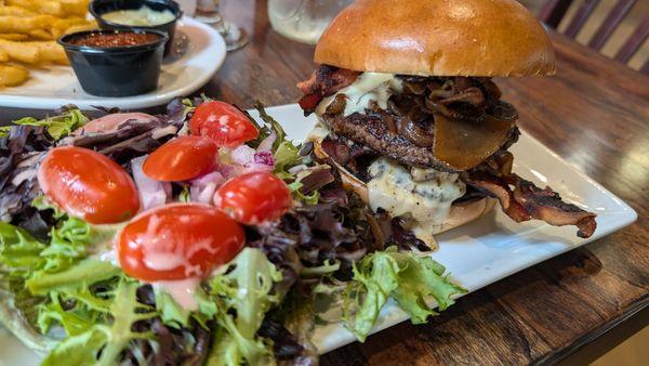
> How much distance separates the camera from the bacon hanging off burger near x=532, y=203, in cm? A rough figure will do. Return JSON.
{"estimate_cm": 33}
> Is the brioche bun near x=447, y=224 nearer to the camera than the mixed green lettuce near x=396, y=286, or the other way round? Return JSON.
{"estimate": "mixed green lettuce"}
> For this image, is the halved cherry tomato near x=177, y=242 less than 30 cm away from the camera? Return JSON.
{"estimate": true}
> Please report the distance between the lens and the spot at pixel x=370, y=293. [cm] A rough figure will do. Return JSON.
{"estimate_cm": 26}
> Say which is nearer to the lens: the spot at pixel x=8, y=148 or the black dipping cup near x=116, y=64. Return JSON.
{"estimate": "spot at pixel x=8, y=148"}
